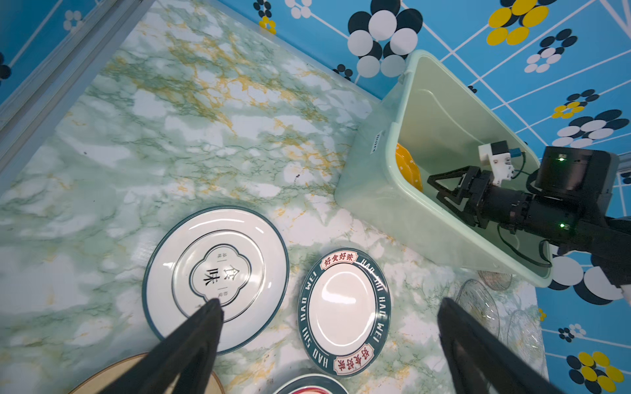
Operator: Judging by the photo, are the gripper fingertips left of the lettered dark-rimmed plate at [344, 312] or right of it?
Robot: Left
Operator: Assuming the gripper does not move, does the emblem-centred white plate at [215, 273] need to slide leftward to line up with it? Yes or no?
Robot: No
